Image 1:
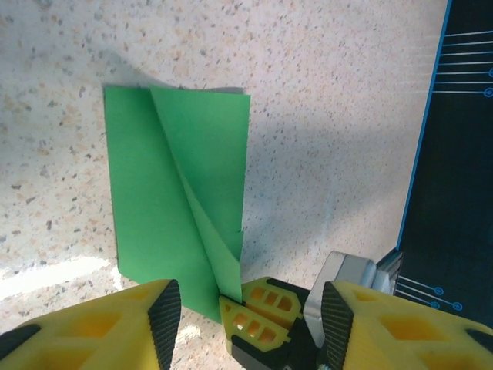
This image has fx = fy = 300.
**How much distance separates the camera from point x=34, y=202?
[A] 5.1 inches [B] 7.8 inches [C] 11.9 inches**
A

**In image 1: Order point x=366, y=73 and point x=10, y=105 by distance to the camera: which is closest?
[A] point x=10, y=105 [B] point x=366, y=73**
A

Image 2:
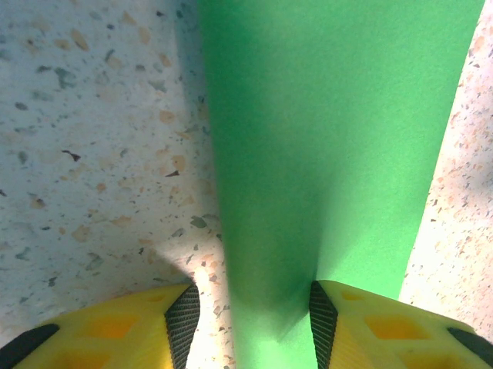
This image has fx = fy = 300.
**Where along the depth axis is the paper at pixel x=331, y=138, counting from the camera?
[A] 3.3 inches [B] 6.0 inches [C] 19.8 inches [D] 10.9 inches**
A

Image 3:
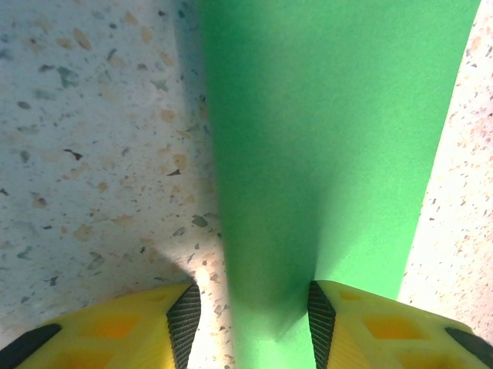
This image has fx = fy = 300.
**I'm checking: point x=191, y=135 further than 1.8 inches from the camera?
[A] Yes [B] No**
A

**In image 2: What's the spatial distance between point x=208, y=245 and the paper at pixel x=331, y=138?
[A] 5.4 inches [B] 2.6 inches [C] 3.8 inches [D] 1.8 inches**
D

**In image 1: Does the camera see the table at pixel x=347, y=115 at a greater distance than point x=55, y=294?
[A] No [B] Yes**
B

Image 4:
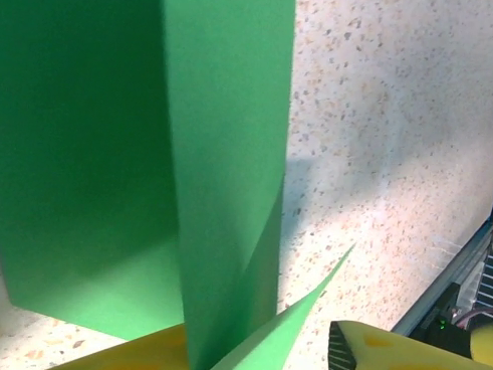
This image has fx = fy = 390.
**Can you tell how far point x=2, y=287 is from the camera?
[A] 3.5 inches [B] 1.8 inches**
A

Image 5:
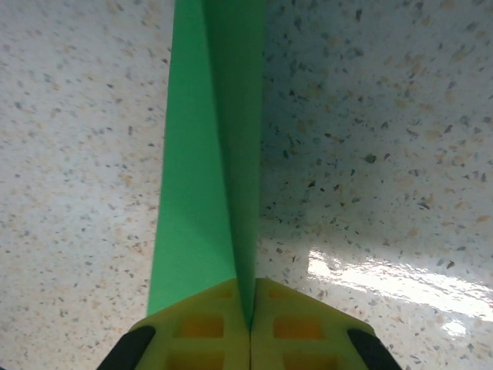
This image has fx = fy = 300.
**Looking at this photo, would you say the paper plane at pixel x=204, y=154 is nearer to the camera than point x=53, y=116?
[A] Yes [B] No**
A

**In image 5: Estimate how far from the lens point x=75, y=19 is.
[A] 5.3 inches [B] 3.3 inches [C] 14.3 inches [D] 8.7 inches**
A

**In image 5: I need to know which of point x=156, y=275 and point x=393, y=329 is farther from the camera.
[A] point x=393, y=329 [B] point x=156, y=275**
B

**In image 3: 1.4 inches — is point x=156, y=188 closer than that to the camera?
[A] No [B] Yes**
A

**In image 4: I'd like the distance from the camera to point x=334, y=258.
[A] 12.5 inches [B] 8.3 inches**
B

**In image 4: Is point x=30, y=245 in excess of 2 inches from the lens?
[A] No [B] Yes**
B

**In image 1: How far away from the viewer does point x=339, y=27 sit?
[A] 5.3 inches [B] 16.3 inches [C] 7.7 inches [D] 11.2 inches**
D

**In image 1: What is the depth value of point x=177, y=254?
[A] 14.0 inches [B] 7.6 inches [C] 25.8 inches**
B

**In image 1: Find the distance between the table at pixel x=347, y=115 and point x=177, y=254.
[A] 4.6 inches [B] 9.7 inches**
B

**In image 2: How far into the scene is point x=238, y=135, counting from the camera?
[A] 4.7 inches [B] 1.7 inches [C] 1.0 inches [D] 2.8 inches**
D

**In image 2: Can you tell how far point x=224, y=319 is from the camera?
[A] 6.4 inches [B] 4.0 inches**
B

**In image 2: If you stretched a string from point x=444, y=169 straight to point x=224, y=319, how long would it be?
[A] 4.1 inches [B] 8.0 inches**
A

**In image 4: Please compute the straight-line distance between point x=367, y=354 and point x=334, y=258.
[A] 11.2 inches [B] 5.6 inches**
B

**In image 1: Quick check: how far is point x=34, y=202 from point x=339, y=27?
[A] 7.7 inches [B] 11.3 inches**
B

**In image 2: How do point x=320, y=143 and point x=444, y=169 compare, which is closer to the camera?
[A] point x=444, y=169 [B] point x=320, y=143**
B

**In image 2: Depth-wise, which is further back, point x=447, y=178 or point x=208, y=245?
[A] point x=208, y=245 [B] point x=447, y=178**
B

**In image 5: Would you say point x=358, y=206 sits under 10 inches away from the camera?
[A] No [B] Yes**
B

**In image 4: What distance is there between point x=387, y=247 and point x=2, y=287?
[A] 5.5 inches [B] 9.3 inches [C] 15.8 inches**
B

